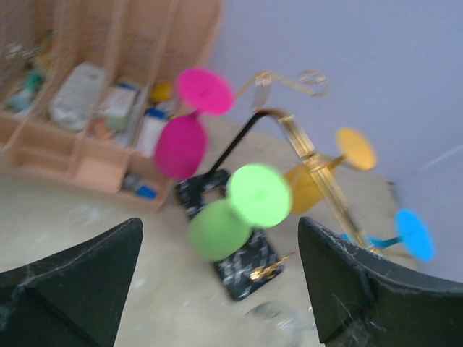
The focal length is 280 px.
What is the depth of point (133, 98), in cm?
57.3
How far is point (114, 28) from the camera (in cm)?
46.8
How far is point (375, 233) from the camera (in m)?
0.798
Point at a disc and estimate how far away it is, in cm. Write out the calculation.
Location: (357, 150)
Edge pixels: (338, 130), (374, 166)
Size in the image = √((374 - 338)² + (166 - 130)²) = 51 px
Physical size ≈ 7.5 cm
Depth = focal length · physical size / size in the image = 280 · 7.5 / 51 = 41.2 cm
